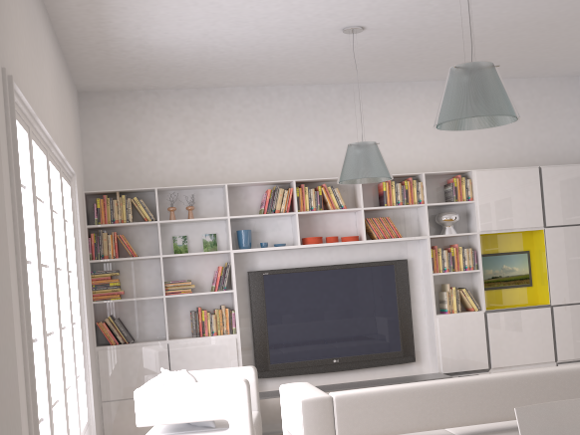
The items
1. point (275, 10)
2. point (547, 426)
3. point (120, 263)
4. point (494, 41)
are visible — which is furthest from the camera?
point (120, 263)

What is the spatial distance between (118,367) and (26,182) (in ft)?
13.1

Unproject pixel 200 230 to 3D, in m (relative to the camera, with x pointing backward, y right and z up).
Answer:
(-8.88, -0.88, -0.13)

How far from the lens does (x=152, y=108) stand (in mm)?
8991

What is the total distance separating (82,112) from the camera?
889cm

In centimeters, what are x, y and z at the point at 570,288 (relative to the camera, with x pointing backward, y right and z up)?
(-911, 295, -74)

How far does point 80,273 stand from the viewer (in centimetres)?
715

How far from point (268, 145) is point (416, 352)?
2.64 meters

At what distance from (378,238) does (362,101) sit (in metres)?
1.50

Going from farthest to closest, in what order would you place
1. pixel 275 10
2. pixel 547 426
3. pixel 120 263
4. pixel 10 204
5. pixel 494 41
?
pixel 120 263, pixel 494 41, pixel 275 10, pixel 10 204, pixel 547 426

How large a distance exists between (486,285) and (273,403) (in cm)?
258

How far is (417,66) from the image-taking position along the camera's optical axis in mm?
8723

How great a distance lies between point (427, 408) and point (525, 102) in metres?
5.59

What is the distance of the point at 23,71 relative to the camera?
15.5 feet

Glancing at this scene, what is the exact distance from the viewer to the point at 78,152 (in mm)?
8237

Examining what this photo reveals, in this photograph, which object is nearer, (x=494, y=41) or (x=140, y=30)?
(x=140, y=30)

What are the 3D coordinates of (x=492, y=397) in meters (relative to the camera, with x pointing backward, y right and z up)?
(-4.94, 1.16, -1.03)

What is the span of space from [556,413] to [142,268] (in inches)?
232

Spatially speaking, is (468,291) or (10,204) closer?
(10,204)

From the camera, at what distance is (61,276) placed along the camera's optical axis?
6.27 meters

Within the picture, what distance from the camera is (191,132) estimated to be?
9033mm

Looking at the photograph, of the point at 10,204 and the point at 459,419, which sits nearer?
the point at 10,204

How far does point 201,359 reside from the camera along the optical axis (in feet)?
27.8
